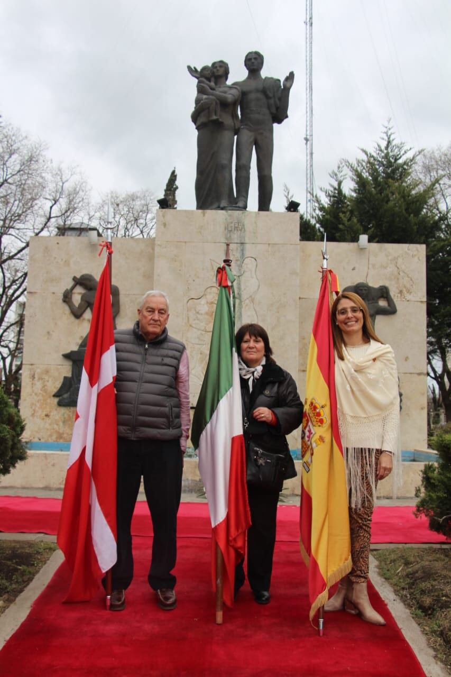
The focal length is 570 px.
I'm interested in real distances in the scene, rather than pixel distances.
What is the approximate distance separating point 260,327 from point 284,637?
5.57 feet

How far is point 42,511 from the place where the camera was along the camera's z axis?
539cm

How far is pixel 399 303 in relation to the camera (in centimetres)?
786

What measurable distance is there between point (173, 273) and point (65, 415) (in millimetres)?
2388

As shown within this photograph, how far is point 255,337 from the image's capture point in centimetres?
345

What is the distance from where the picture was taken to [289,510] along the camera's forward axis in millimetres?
5734

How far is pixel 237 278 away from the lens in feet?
24.7

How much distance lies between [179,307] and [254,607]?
471 cm

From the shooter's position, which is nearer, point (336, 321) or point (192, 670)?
point (192, 670)

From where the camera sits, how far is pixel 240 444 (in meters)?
3.25

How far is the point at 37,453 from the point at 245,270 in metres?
3.50

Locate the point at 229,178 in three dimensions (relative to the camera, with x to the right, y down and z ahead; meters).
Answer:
(0.05, -2.25, 8.02)

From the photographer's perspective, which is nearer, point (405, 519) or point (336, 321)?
point (336, 321)

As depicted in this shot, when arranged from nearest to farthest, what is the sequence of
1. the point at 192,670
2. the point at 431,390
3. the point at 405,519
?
the point at 192,670 < the point at 405,519 < the point at 431,390

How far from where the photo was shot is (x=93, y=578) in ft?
10.8

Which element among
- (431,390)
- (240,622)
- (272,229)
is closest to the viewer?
(240,622)

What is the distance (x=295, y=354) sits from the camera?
742cm

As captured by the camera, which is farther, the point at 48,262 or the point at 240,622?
the point at 48,262

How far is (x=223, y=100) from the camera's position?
26.1ft

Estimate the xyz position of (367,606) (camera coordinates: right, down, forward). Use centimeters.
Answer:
(78, 146, 311)

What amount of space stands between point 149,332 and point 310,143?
19.4 metres

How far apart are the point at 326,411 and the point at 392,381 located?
405 millimetres

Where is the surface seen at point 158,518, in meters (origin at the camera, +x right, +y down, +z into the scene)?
(-0.38, 1.03, 3.27)
